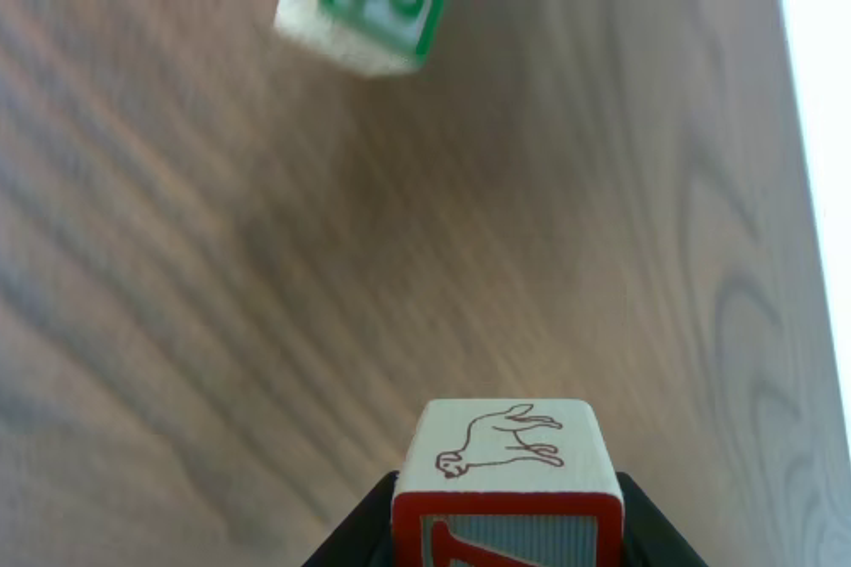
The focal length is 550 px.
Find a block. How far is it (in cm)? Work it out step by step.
Pixel: (507, 499)
Edges: (393, 505), (622, 505)
Apparent size = 622 - 393 = 229 px
Real size ≈ 2.9 cm
Distance from the camera = focal length · real size / apparent size = 550 · 2.9 / 229 = 7.0 cm
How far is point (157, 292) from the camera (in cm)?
14.4
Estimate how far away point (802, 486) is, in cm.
49.8
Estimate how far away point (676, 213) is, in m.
0.275
